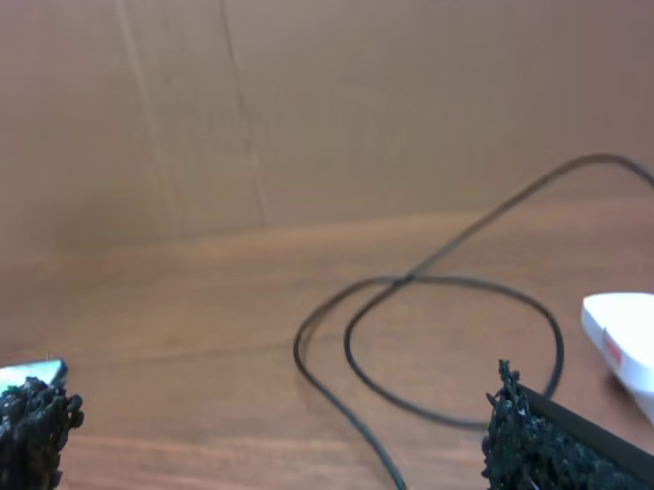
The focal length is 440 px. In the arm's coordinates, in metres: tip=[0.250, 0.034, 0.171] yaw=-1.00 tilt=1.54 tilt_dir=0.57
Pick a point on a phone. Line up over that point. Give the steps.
Phone: at (45, 369)
Spot straight below the gripper: below the picture
Error right in the picture ≈ -0.264 m
Error up in the picture ≈ 0.254 m
Picture right, in the arm's axes = (cos(yaw), sin(yaw)) = (cos(-1.00), sin(-1.00)) = (0.540, -0.841)
Picture up, in the arm's axes = (-sin(yaw), cos(yaw)) = (0.841, 0.540)
Move = error right × picture right + error up × picture up = -0.264 × (0.540, -0.841) + 0.254 × (0.841, 0.540) = (0.071, 0.359) m
Goal = tip + move = (0.250, 0.034) + (0.071, 0.359) = (0.321, 0.393) m
Distance to move = √(0.071² + 0.359²) = 0.366 m
Lined up to begin with (within 0.02 m)? 0.366 ≥ 0.02, so no
